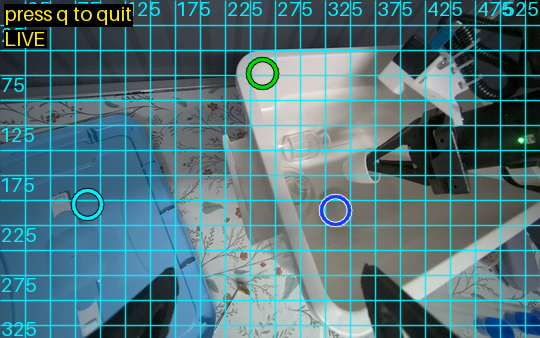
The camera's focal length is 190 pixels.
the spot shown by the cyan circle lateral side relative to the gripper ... Left
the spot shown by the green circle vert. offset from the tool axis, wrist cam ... Up by 82 millimeters
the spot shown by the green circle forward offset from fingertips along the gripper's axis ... 160 millimeters
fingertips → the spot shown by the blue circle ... 254 millimeters
